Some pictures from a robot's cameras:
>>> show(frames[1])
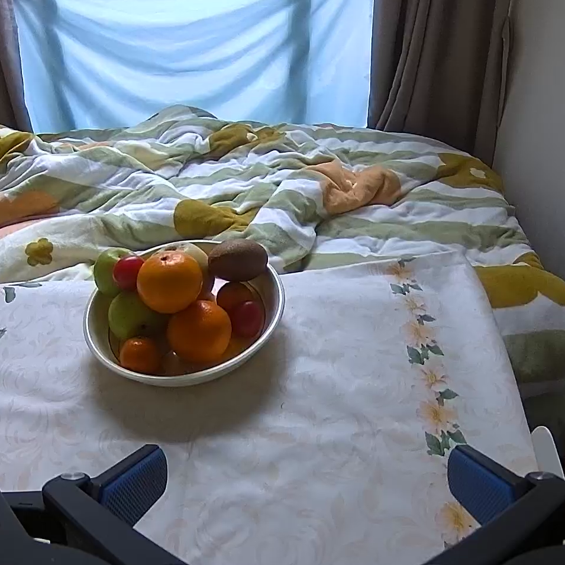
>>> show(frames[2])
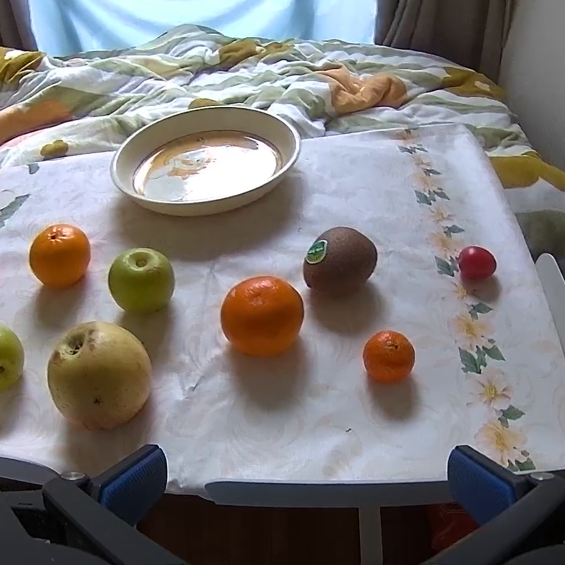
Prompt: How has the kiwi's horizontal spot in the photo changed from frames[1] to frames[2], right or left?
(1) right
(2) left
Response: 1

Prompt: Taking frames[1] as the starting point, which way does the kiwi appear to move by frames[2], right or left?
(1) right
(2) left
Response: 1

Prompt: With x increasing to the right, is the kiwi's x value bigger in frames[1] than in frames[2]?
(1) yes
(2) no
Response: 2

